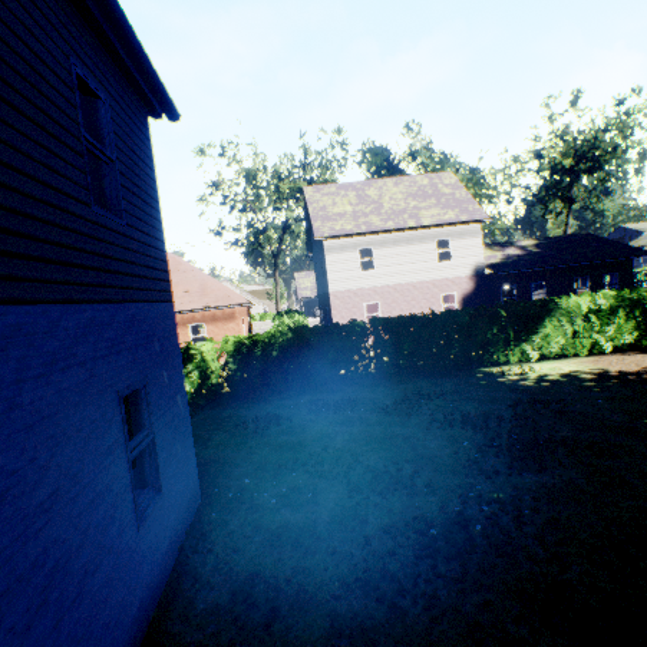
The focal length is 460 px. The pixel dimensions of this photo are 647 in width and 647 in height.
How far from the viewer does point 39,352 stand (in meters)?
3.44

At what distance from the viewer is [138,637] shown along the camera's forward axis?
182 inches

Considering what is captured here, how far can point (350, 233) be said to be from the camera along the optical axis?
28707 millimetres

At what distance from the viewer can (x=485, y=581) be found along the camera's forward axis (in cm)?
505

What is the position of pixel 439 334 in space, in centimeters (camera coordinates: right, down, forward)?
(416, 41, 1646)

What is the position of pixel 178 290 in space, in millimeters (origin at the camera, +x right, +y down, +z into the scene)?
(-9329, -2124, 29490)

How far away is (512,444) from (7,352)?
850 cm

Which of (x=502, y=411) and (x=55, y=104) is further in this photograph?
(x=502, y=411)

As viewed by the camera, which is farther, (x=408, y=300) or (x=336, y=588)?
(x=408, y=300)

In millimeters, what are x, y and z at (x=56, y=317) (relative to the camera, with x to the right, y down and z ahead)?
(-2205, -47, 3767)

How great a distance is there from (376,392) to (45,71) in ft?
41.0

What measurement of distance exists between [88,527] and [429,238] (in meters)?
27.9

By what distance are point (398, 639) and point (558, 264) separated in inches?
1142

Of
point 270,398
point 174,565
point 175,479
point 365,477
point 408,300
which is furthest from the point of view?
point 408,300

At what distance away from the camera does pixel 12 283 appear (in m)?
3.20

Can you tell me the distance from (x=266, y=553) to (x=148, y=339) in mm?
3273

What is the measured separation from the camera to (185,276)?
100 feet

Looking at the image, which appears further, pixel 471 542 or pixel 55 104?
pixel 471 542

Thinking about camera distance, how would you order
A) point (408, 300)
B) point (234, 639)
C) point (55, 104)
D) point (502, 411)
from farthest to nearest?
point (408, 300) > point (502, 411) > point (234, 639) > point (55, 104)

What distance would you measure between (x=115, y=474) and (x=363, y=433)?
6.98 meters

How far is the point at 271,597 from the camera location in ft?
17.0

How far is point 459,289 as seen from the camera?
2972 cm

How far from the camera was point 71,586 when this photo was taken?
348 centimetres
